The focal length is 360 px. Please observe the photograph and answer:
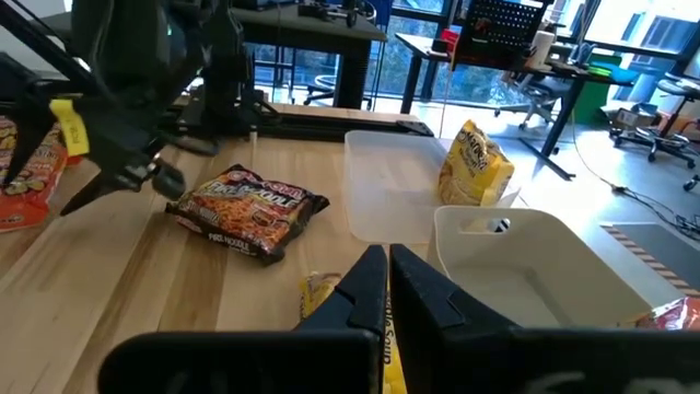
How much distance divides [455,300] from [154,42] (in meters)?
0.282

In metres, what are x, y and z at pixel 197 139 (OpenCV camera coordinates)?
(-0.246, -0.092, 0.549)

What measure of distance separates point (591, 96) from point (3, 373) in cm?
511.4

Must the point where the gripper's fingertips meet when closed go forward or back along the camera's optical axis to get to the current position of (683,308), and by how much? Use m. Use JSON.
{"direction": "forward", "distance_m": 0.116}

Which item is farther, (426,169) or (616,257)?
(616,257)

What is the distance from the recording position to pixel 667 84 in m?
3.817

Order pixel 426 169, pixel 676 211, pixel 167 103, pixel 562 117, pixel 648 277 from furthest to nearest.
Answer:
pixel 562 117
pixel 676 211
pixel 648 277
pixel 426 169
pixel 167 103

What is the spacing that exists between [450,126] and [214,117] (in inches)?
122.27

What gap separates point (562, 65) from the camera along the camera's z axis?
2.493m

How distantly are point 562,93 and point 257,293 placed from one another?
160.43 inches

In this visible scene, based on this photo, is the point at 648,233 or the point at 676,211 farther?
the point at 676,211

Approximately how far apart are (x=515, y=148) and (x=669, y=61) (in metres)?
2.641

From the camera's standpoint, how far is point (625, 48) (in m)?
4.038

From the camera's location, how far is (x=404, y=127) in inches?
27.45

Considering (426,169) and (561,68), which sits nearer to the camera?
(426,169)

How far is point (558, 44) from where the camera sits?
8.633ft

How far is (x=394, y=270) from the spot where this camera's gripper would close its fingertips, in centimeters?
2.1

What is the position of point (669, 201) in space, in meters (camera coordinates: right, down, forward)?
(2.502, 0.024, 2.795)

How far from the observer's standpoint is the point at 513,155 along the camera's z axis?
123.81 inches

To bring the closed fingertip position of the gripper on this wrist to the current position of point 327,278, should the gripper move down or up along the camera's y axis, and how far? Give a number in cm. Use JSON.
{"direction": "down", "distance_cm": 4.9}

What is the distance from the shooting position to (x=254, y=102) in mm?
599

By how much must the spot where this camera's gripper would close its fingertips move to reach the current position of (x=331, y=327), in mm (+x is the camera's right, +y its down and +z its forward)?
(-14, 3, -50)

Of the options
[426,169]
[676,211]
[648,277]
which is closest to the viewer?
[426,169]

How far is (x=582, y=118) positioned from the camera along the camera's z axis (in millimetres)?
4221

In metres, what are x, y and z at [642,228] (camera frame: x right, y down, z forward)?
(1.932, 0.197, 2.363)

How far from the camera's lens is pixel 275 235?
35.0 centimetres

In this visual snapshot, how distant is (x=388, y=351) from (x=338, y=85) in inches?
59.08
